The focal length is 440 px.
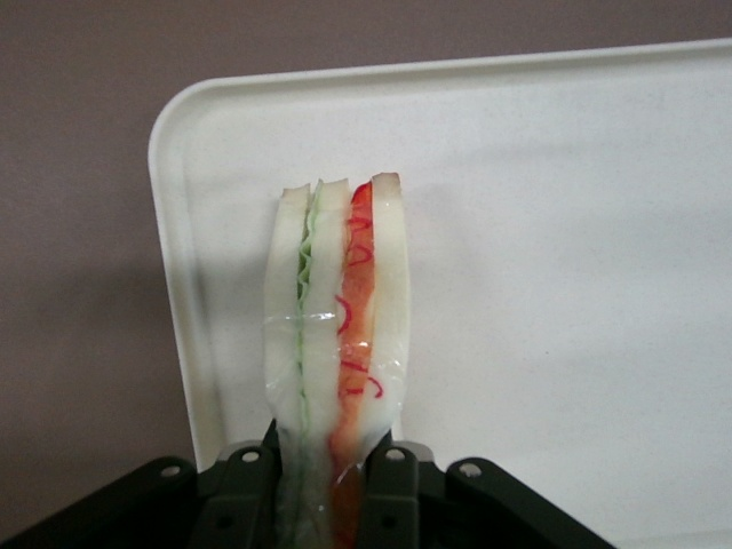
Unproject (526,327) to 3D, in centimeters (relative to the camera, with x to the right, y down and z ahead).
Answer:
(7.8, 2.3, 22.0)

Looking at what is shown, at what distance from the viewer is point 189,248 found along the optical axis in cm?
20.5

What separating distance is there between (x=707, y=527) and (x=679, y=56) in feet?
0.800

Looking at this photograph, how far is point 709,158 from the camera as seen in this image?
0.212m

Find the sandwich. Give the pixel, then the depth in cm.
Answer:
(333, 355), 12.1 cm

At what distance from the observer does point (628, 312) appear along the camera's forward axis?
0.221 meters

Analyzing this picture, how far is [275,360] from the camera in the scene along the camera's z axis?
0.125 meters

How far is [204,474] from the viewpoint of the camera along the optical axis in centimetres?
11.7

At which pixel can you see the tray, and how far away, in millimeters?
(571,286), 218 millimeters

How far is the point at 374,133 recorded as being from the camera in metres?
0.203

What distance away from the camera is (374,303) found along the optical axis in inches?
4.95

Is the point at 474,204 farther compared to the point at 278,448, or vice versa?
the point at 474,204

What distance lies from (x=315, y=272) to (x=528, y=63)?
14.6 centimetres

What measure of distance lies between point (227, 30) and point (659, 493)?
1.040 ft

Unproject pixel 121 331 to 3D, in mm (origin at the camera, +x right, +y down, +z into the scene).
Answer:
(-119, 24, 213)

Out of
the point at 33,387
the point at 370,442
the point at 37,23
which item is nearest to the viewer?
the point at 370,442

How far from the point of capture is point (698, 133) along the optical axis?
21.0cm

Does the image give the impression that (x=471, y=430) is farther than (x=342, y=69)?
Yes

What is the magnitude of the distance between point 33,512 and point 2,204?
6.07 inches
